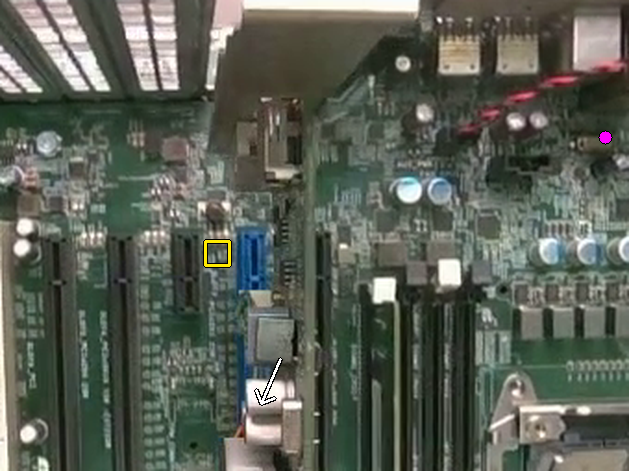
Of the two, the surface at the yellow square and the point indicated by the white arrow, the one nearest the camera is the point indicated by the white arrow.
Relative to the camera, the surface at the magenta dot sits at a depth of 25.5 cm.
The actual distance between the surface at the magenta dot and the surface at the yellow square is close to 13.2 cm.
